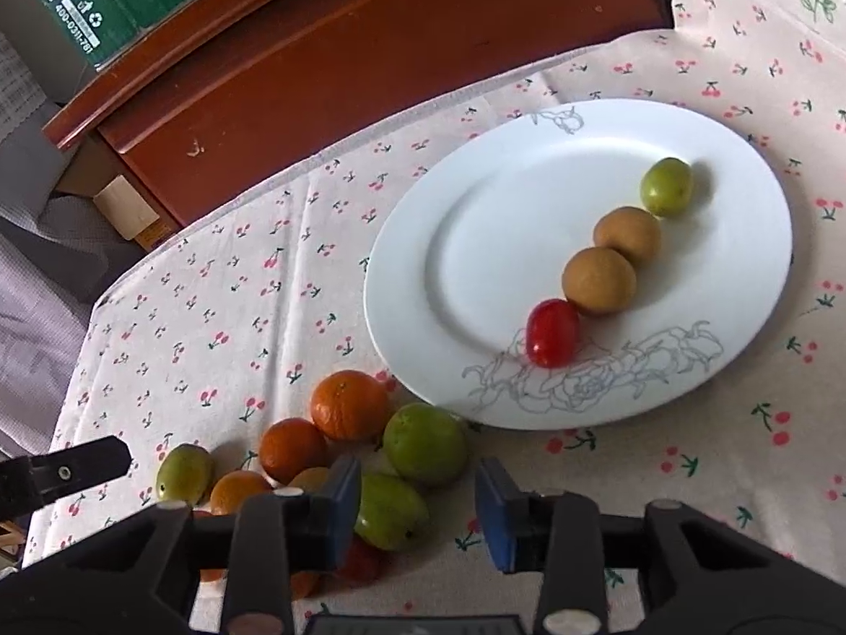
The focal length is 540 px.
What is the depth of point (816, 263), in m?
0.175
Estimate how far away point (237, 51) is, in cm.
31.5
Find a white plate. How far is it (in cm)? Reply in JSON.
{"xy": [406, 289], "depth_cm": 26.0}
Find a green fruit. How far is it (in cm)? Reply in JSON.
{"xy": [666, 186], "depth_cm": 20.7}
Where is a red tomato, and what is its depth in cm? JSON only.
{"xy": [553, 332], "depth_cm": 19.3}
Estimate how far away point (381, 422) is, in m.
0.221
